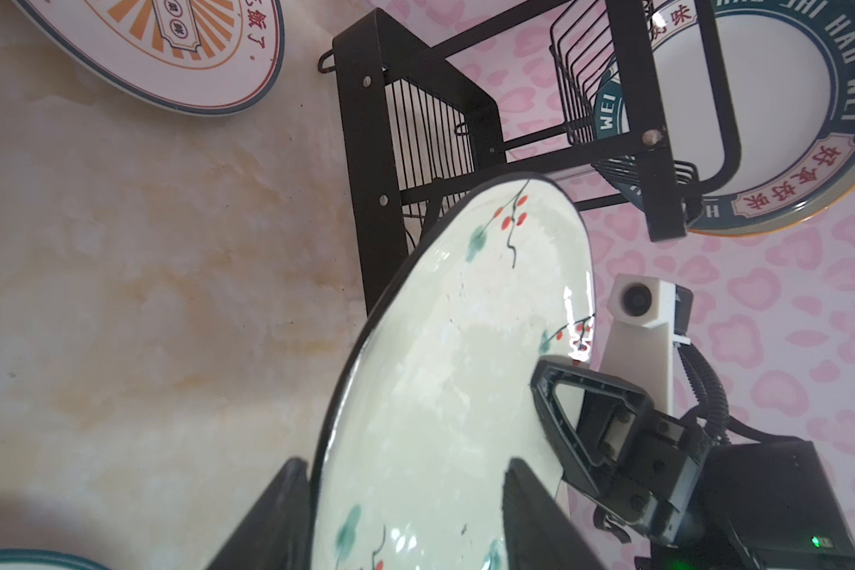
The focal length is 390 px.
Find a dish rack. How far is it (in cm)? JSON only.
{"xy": [428, 145], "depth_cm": 47.9}
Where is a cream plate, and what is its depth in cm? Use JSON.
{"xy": [487, 302], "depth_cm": 15.9}
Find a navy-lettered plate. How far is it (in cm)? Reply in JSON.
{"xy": [808, 54], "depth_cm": 32.2}
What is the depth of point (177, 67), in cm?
25.0
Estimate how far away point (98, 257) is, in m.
0.205
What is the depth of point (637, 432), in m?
0.226
